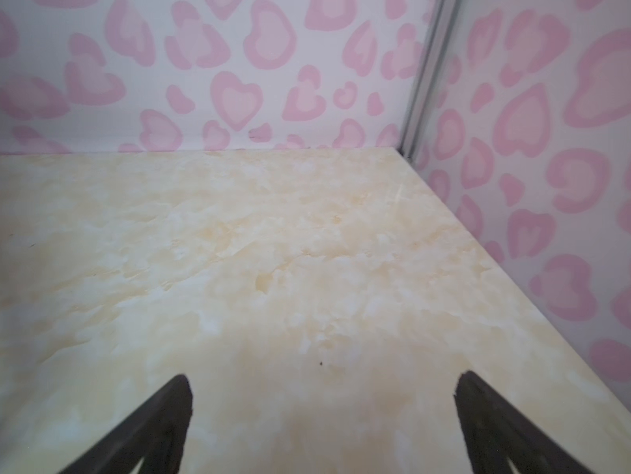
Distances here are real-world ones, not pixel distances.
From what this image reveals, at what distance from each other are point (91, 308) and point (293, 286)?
0.154 m

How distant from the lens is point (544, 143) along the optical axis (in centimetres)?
27.9

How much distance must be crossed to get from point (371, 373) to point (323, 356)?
0.120 ft

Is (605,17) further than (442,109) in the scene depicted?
No

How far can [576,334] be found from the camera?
0.261 m

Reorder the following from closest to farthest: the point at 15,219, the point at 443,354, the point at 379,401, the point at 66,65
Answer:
the point at 379,401 → the point at 443,354 → the point at 15,219 → the point at 66,65

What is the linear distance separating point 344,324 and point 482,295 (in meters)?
0.140

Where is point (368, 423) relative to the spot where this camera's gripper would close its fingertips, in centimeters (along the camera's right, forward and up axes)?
(3.1, 7.2, -5.9)

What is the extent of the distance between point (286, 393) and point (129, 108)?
1.337ft

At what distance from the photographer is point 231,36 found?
1.145 ft

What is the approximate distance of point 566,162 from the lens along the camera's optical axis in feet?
0.851

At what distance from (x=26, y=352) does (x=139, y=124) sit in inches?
12.42

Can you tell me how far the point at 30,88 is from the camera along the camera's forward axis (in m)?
0.340

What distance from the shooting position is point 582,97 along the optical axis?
24.3 cm

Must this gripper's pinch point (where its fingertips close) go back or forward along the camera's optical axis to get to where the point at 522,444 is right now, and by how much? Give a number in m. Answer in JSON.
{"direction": "back", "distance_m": 0.031}

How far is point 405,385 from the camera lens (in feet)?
0.607

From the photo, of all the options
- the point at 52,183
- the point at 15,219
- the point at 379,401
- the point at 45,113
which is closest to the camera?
the point at 379,401

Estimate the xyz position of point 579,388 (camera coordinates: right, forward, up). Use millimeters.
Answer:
(198, 192, -106)

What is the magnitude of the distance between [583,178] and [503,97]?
0.131 metres

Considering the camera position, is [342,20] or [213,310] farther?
[342,20]

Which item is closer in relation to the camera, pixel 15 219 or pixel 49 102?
pixel 15 219

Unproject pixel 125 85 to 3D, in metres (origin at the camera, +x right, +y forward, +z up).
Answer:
(-0.252, 0.358, 0.187)

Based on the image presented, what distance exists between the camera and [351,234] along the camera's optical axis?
0.963 feet

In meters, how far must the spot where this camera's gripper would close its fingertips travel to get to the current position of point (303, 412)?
0.092

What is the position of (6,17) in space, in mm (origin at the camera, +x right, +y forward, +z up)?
(-340, 300, 224)

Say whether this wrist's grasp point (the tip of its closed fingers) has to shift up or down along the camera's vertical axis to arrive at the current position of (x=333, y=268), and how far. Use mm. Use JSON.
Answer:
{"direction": "up", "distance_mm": 23}

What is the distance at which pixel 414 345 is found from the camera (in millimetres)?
207
